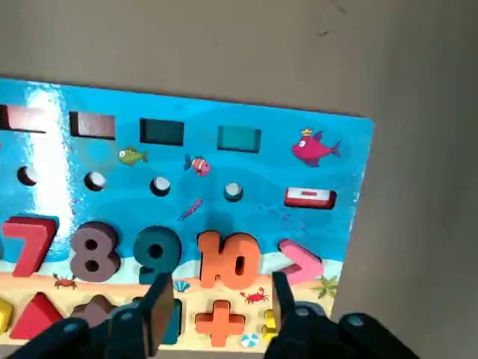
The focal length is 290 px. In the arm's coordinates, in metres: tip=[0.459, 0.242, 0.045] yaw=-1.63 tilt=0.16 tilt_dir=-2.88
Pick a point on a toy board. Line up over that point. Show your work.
Toy board: pixel (127, 187)
Where the gripper would land: (224, 251)
Gap right in the image ≈ -0.059 m
Gap up in the image ≈ 0.044 m
Image right, in the arm's axes = (cos(yaw), sin(yaw)) = (cos(-1.63), sin(-1.63)) = (-0.059, -0.998)
Image up, in the arm's axes = (-sin(yaw), cos(yaw)) = (0.998, -0.059)
Move = gap right × image right + gap up × image up = -0.059 × (-0.059, -0.998) + 0.044 × (0.998, -0.059) = (0.047, 0.056) m
New position = tip + move = (0.459, 0.242) + (0.047, 0.056) = (0.506, 0.298) m
Length of the move = √(0.047² + 0.056²) = 0.073 m
Lined up before the move (within 0.02 m)? 0.073 ≥ 0.02, so no
